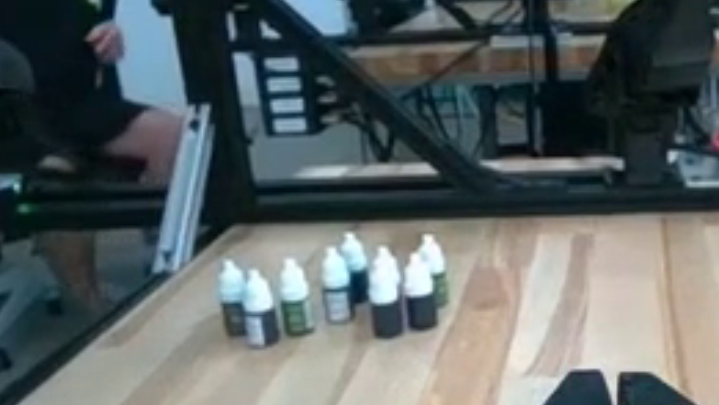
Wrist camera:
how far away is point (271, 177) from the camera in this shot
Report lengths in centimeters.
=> 89.7 cm
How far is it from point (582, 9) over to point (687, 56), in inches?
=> 48.9 in
